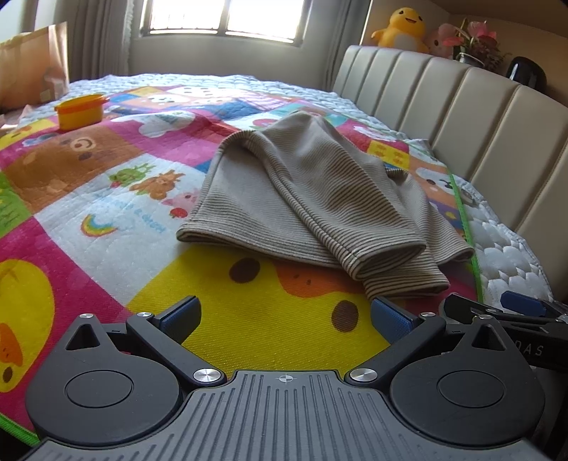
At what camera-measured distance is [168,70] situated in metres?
1.74

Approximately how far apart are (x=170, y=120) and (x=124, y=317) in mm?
393

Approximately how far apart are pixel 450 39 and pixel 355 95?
548 millimetres

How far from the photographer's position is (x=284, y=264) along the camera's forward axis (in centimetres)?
22.7

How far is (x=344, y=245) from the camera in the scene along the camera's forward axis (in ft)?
0.74

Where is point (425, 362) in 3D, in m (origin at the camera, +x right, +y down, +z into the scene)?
(0.039, 0.036, 0.061)

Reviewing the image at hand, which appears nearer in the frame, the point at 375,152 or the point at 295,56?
the point at 375,152

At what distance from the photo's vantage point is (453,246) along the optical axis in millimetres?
273

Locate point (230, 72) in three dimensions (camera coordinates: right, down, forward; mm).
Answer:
(-445, -1333, 1875)

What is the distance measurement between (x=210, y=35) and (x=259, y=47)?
1.395ft

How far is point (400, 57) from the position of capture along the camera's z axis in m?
0.79

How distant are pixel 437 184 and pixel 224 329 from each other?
0.49m

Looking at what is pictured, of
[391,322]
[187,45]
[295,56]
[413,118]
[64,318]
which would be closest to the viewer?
[391,322]

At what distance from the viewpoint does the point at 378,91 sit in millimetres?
935

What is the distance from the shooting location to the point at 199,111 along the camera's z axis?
47.5 centimetres

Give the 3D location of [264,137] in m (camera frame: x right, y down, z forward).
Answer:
(-0.029, -0.140, 0.369)

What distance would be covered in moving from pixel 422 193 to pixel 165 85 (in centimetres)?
95.4

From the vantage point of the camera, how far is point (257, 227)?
240 mm

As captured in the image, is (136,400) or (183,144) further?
(183,144)

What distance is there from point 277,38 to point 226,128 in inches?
78.71

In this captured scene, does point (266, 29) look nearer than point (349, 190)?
No

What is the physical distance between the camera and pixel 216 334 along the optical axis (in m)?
0.17

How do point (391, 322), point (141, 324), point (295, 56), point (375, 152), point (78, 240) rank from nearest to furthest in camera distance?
point (141, 324) → point (391, 322) → point (78, 240) → point (375, 152) → point (295, 56)
